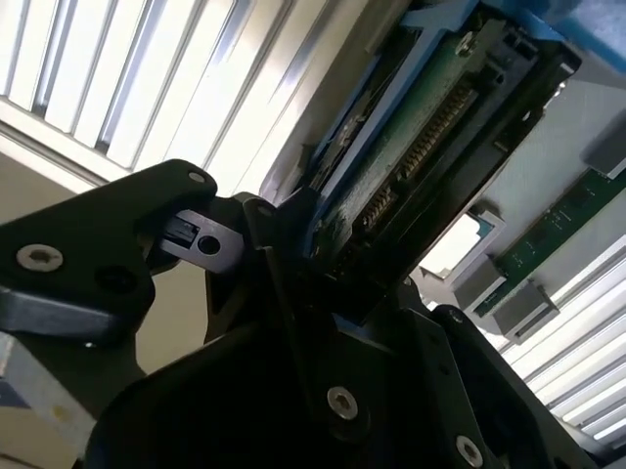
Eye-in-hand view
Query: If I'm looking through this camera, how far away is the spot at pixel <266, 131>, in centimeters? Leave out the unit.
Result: 23.8
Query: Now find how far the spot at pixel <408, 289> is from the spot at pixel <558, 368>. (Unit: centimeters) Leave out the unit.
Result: 26.1
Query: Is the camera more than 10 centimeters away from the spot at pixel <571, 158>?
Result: Yes.
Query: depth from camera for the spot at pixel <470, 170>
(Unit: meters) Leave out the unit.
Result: 0.089
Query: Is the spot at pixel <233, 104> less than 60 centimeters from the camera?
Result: Yes.
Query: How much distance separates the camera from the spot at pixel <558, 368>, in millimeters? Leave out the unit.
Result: 302
